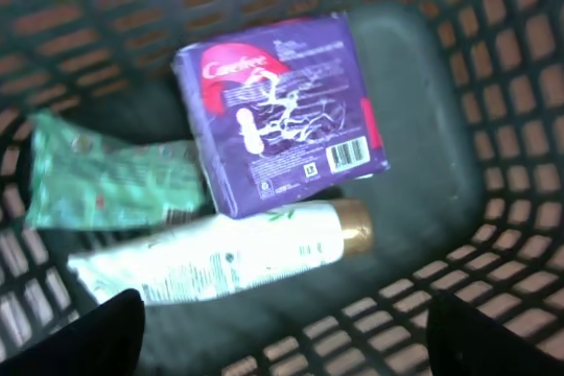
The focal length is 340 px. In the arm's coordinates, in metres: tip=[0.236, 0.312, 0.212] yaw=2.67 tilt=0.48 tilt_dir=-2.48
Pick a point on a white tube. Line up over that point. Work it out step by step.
White tube: pixel (216, 255)
Where the gripper would land: (233, 230)
Offset right in the picture ~ -0.011 m
Offset up in the picture ~ -0.017 m
Picture right, in the arm's axes = (cos(yaw), sin(yaw)) = (cos(2.67), sin(2.67)) = (-0.891, 0.454)
Picture up, in the arm's axes = (-sin(yaw), cos(yaw)) = (-0.454, -0.891)
Move = offset right * picture right + offset up * picture up = -0.011 * (-0.891, 0.454) + (-0.017) * (-0.454, -0.891) = (0.018, 0.010) m
Goal = tip + move = (0.236, 0.312) + (0.018, 0.010) = (0.254, 0.322) m
Distance to move = sqrt(0.018**2 + 0.010**2) = 0.021 m
Lined up before the move (within 0.02 m)? 0.021 >= 0.02, so no
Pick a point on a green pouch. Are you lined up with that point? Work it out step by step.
Green pouch: pixel (113, 182)
Where the gripper would land: (233, 230)
Offset right in the picture ~ -0.083 m
Offset up in the picture ~ 0.034 m
Picture right, in the arm's axes = (cos(yaw), sin(yaw)) = (cos(2.67), sin(2.67)) = (-0.891, 0.454)
Picture up, in the arm's axes = (-sin(yaw), cos(yaw)) = (-0.454, -0.891)
Move = offset right * picture right + offset up * picture up = -0.083 * (-0.891, 0.454) + 0.034 * (-0.454, -0.891) = (0.059, -0.068) m
Goal = tip + move = (0.236, 0.312) + (0.059, -0.068) = (0.295, 0.244) m
Distance to move = sqrt(0.059**2 + (-0.068)**2) = 0.090 m
Lined up (within 0.02 m)? 0.090 >= 0.02, so no
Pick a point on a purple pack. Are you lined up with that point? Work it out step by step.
Purple pack: pixel (279, 110)
Where the gripper would land: (233, 230)
Offset right in the picture ~ 0.027 m
Offset up in the picture ~ 0.083 m
Picture right, in the arm's axes = (cos(yaw), sin(yaw)) = (cos(2.67), sin(2.67)) = (-0.891, 0.454)
Picture up, in the arm's axes = (-sin(yaw), cos(yaw)) = (-0.454, -0.891)
Move = offset right * picture right + offset up * picture up = 0.027 * (-0.891, 0.454) + 0.083 * (-0.454, -0.891) = (-0.062, -0.062) m
Goal = tip + move = (0.236, 0.312) + (-0.062, -0.062) = (0.174, 0.250) m
Distance to move = sqrt((-0.062)**2 + (-0.062)**2) = 0.088 m
Lined up (within 0.02 m)? 0.088 >= 0.02, so no
